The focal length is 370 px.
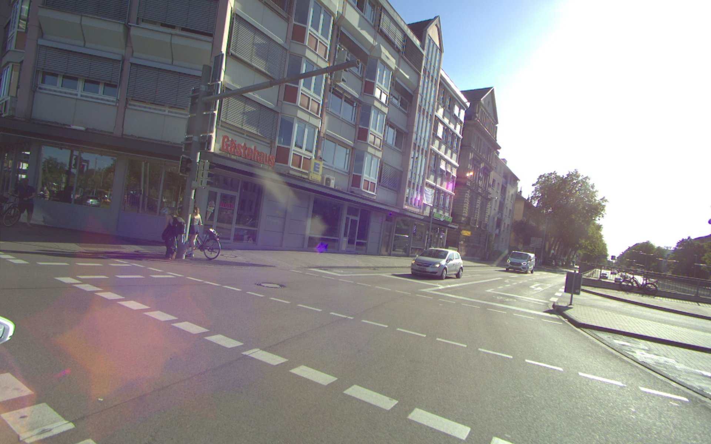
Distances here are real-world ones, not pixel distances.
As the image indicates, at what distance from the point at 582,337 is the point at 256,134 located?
1460cm

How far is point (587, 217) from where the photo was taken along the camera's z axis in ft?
241

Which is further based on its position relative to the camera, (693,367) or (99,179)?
(99,179)

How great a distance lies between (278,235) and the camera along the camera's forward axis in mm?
19131

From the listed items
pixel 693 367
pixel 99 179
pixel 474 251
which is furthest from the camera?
pixel 474 251

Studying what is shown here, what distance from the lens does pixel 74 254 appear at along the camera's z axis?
988 cm

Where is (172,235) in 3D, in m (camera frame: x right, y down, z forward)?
(-5.66, 0.11, 11.16)

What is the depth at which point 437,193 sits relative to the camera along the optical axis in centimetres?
3629

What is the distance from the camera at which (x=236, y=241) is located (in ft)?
58.9

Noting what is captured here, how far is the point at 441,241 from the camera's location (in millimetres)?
37991

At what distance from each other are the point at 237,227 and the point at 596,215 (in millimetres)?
79936

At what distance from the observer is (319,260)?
17.8 meters

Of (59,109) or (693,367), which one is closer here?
(693,367)

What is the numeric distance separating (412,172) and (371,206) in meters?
6.91

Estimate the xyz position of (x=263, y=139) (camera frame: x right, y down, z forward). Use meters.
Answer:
(-4.51, -4.30, 17.62)

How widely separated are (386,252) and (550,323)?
19.5 meters

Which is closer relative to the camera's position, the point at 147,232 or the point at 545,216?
the point at 147,232

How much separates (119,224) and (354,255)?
43.0 feet

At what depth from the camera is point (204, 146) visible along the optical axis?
12171 mm

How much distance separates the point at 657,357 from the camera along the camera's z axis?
22.9ft

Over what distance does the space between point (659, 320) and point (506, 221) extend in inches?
2301

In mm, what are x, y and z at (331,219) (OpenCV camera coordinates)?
(-2150, -995, 30730)

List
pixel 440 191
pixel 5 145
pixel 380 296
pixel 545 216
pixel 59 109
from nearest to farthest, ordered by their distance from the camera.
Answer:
pixel 380 296 → pixel 59 109 → pixel 5 145 → pixel 440 191 → pixel 545 216
